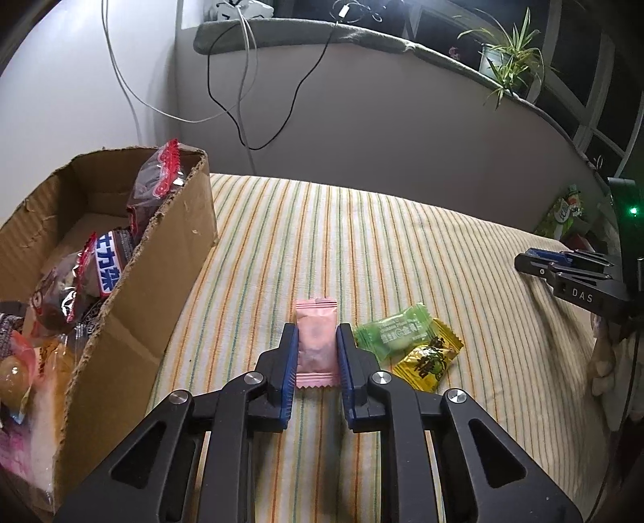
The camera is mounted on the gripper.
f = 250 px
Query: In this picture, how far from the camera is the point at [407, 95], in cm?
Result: 40.1
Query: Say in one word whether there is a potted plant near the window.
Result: Yes
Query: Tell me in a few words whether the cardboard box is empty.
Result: No, it holds wrapped packets.
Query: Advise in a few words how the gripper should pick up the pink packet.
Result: Grip its sides gently, without crushing it.
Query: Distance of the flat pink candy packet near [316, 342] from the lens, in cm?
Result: 11.8
